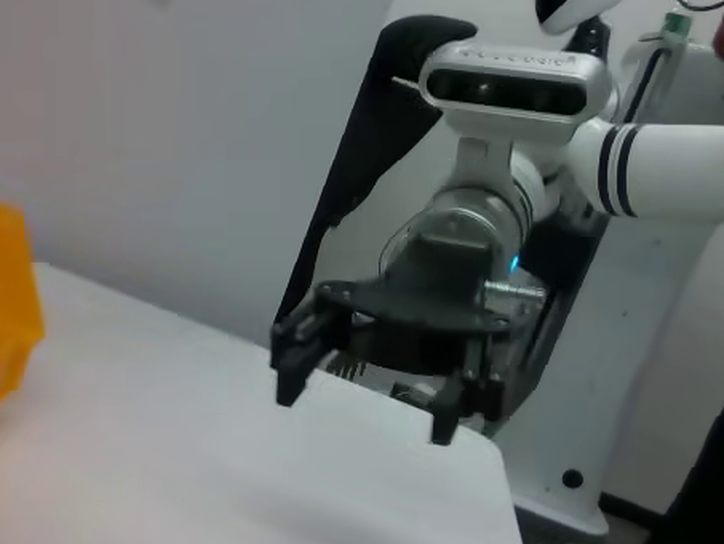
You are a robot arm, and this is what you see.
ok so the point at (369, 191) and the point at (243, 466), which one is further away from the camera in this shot the point at (369, 191)
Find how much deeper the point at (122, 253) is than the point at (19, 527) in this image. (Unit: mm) ~429mm
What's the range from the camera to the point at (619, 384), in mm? ~1994mm
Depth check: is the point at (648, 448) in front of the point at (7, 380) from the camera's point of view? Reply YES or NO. NO
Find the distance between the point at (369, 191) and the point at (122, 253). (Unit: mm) ~1569mm
